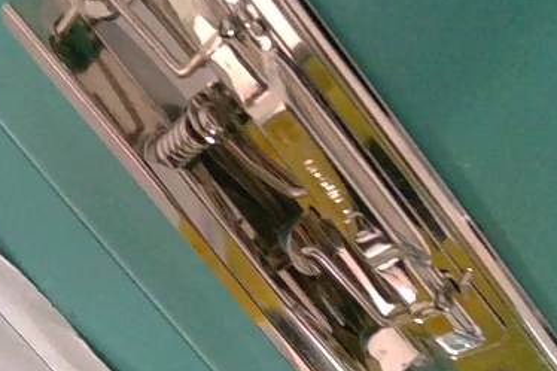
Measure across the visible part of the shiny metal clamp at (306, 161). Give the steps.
Real size ≈ 3.5 cm
Edges: (193, 248), (384, 102)
Apparent size = √((384 − 193)² + (248 − 102)²) = 240 px
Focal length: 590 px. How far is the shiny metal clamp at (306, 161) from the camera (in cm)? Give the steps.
Distance = focal length × real size / apparent size = 590 × 3.5 / 240 = 8.6 cm
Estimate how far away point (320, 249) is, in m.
0.09
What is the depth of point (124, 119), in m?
0.09
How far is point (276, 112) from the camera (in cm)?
8.0
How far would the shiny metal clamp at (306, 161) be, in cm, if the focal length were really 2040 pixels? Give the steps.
Distance = focal length × real size / apparent size = 2040 × 3.5 / 240 = 29.8 cm
